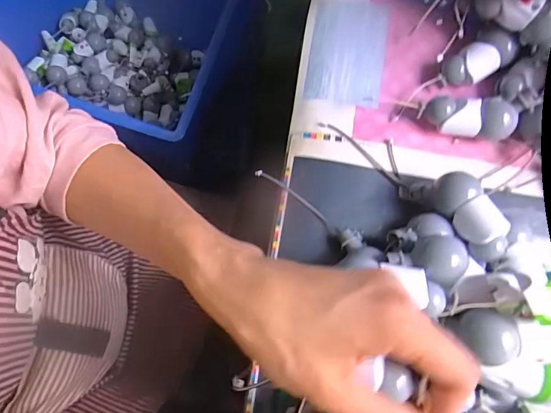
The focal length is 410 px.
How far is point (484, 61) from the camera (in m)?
0.351
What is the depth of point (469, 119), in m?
0.342
